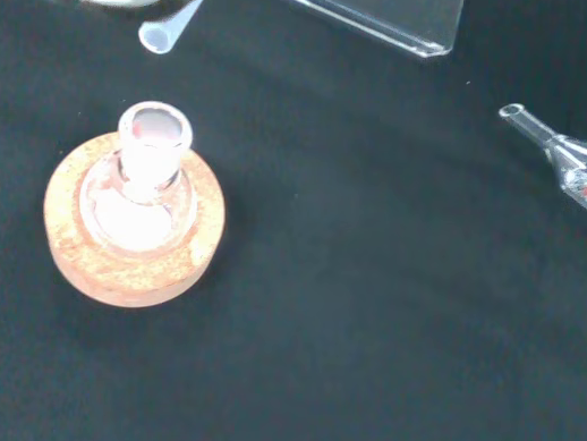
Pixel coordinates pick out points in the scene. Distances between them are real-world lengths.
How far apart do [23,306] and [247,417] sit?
11.3 centimetres

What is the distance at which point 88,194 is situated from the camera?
0.306m

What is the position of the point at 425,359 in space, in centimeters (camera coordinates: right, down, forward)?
(6.9, 7.3, 35.9)

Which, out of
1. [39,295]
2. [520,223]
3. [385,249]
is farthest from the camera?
[520,223]

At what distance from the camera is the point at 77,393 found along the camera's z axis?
30.7cm

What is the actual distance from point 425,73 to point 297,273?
6.34 inches

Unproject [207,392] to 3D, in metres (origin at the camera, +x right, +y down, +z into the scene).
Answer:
(-0.040, 0.080, 0.322)

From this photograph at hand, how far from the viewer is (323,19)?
42.3 cm

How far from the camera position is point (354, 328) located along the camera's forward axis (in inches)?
13.94

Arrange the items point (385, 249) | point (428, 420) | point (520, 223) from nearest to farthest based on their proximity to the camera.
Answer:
point (428, 420)
point (385, 249)
point (520, 223)

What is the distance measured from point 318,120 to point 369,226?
68 millimetres

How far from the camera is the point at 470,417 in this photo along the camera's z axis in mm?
354

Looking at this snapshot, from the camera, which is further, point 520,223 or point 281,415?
point 520,223

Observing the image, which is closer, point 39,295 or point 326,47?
point 39,295

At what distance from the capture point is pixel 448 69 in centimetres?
43.6

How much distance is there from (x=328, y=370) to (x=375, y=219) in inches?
3.51

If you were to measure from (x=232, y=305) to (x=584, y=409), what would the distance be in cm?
20.1

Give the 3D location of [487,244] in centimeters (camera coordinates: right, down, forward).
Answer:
(11.2, 1.4, 39.6)

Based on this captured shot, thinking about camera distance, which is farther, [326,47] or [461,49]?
[461,49]

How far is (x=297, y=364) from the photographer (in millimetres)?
339

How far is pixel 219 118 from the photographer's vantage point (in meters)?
0.377

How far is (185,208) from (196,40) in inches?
4.81

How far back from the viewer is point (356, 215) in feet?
1.242
